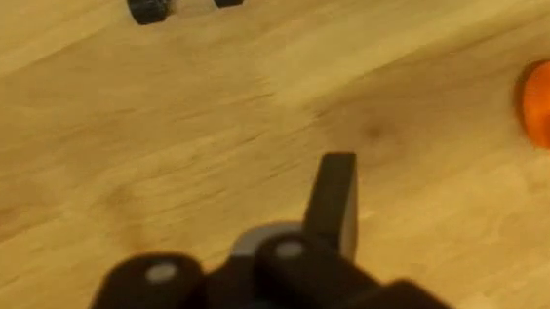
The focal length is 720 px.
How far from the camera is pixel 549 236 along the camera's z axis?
0.388 m

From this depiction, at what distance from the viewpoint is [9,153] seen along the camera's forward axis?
394mm

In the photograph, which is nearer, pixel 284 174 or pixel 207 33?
pixel 207 33

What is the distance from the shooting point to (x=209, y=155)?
1.261 ft

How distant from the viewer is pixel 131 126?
0.381 meters

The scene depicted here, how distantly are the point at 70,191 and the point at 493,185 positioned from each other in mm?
222

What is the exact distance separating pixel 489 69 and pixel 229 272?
0.859 ft

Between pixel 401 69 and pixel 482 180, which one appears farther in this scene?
pixel 482 180

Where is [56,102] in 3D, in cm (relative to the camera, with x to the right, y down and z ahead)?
(-10.5, -2.6, 37.9)

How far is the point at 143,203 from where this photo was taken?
0.400m

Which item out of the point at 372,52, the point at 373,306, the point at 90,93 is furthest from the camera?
the point at 90,93

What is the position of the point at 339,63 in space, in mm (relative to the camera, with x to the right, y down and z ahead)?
(32, -45, 356)

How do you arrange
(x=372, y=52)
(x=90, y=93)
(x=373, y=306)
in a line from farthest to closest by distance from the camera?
(x=90, y=93) > (x=372, y=52) > (x=373, y=306)

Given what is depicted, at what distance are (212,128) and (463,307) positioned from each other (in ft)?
0.586

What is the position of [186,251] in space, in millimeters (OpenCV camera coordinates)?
(-46, 53, 411)

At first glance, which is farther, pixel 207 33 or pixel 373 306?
pixel 207 33

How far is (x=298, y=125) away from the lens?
1.221 ft

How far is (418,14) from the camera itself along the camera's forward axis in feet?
1.118

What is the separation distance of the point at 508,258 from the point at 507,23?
139 mm

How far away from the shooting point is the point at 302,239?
4.71 inches

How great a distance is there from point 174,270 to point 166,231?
0.298 m

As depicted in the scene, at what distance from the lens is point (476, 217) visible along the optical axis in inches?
15.24
